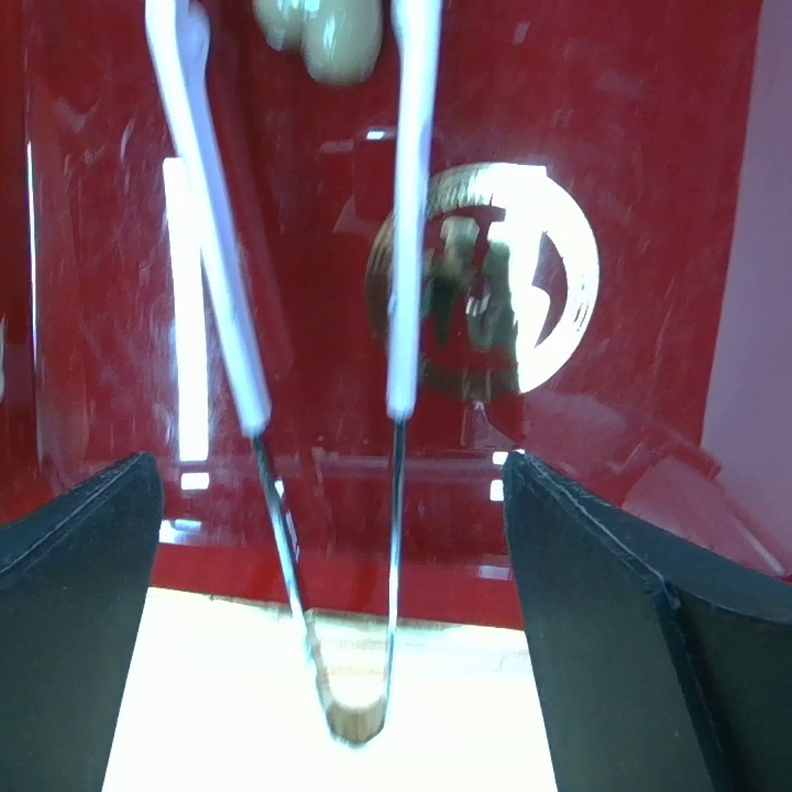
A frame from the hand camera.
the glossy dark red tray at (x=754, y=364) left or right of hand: right
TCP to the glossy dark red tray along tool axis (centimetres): 3
